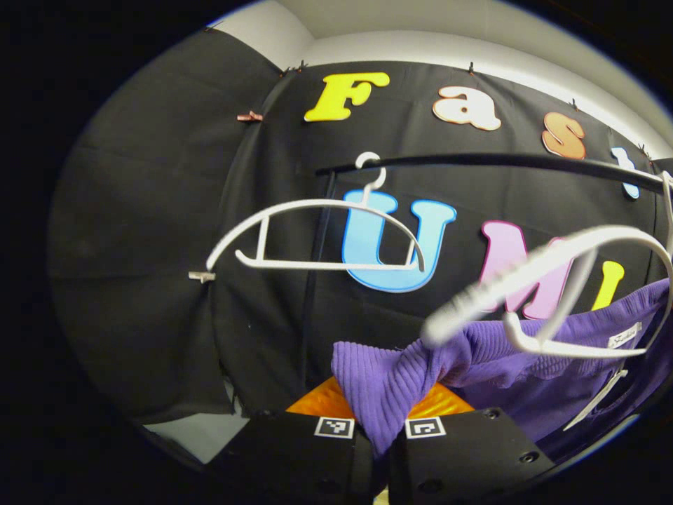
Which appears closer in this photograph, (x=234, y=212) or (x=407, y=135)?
(x=407, y=135)

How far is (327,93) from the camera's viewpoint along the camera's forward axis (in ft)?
2.190

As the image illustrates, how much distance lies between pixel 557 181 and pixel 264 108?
1178 millimetres

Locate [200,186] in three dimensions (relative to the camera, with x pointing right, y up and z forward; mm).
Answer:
(-513, 269, 682)

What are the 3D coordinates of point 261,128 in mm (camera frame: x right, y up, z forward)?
(-346, 582, 777)

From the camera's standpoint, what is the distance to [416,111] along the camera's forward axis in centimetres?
55.8

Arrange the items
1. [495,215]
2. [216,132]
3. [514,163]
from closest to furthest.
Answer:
[514,163] → [495,215] → [216,132]

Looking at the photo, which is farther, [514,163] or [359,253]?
[359,253]

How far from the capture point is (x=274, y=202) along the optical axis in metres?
0.747

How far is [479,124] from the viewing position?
48.5 centimetres

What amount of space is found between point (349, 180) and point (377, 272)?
1.059ft

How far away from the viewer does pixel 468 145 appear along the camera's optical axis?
50.8 centimetres

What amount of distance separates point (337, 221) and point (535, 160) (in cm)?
59.6

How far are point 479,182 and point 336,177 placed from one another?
418 millimetres

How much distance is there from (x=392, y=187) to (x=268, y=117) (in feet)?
2.189

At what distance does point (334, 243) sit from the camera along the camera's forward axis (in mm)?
700

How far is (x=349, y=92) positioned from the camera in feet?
2.080

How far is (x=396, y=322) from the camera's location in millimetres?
609

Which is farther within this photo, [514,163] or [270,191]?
[270,191]

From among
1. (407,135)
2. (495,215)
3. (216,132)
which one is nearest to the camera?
(495,215)

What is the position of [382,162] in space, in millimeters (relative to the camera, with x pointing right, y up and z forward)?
(58, 141, 280)

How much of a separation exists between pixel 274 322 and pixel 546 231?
97.5 centimetres

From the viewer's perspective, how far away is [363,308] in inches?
25.46
